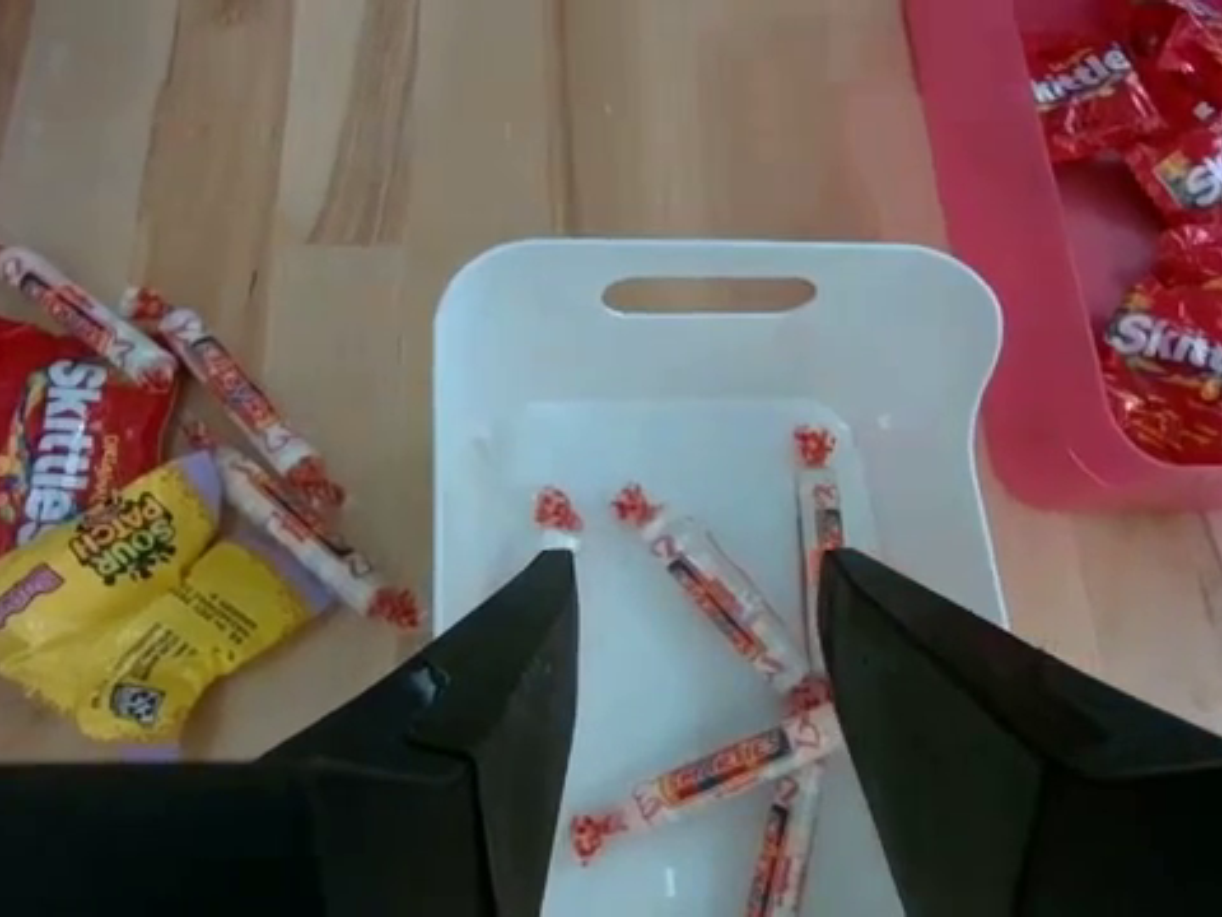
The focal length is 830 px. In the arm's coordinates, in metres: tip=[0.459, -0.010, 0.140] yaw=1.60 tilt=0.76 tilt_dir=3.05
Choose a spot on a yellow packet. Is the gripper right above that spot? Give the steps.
Yellow packet: pixel (105, 559)
Where the gripper would land: (627, 704)
Offset right in the picture ≈ -0.136 m
Offset up in the picture ≈ 0.031 m
Picture right, in the arm's axes = (cos(yaw), sin(yaw)) = (cos(1.60), sin(1.60)) = (-0.029, 1.000)
Picture up, in the arm's axes = (-sin(yaw), cos(yaw)) = (-1.000, -0.029)
Move = offset right × picture right + offset up × picture up = -0.136 × (-0.029, 1.000) + 0.031 × (-1.000, -0.029) = (-0.027, -0.137) m
Target = tip + move = (0.459, -0.010) + (-0.027, -0.137) = (0.432, -0.147) m
Distance to move = √((-0.027)² + (-0.137)²) = 0.140 m
Lined up (within 0.02 m)? 0.140 ≥ 0.02, so no
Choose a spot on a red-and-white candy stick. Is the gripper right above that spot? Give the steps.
Red-and-white candy stick: pixel (82, 317)
Where the gripper would land: (627, 704)
Offset right in the picture ≈ -0.162 m
Offset up in the picture ≈ 0.104 m
Picture right, in the arm's axes = (cos(yaw), sin(yaw)) = (cos(1.60), sin(1.60)) = (-0.029, 1.000)
Picture up, in the arm's axes = (-sin(yaw), cos(yaw)) = (-1.000, -0.029)
Move = offset right × picture right + offset up × picture up = -0.162 × (-0.029, 1.000) + 0.104 × (-1.000, -0.029) = (-0.099, -0.165) m
Target = tip + move = (0.459, -0.010) + (-0.099, -0.165) = (0.360, -0.175) m
Distance to move = √((-0.099)² + (-0.165)²) = 0.192 m
Lined up (within 0.02 m)? 0.192 ≥ 0.02, so no
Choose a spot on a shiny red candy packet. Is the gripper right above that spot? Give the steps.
Shiny red candy packet: pixel (21, 431)
Where the gripper would land: (627, 704)
Offset right in the picture ≈ -0.173 m
Offset up in the picture ≈ 0.069 m
Picture right, in the arm's axes = (cos(yaw), sin(yaw)) = (cos(1.60), sin(1.60)) = (-0.029, 1.000)
Picture up, in the arm's axes = (-sin(yaw), cos(yaw)) = (-1.000, -0.029)
Move = offset right × picture right + offset up × picture up = -0.173 × (-0.029, 1.000) + 0.069 × (-1.000, -0.029) = (-0.064, -0.175) m
Target = tip + move = (0.459, -0.010) + (-0.064, -0.175) = (0.395, -0.185) m
Distance to move = √((-0.064)² + (-0.175)²) = 0.186 m
Lined up (within 0.02 m)? 0.186 ≥ 0.02, so no
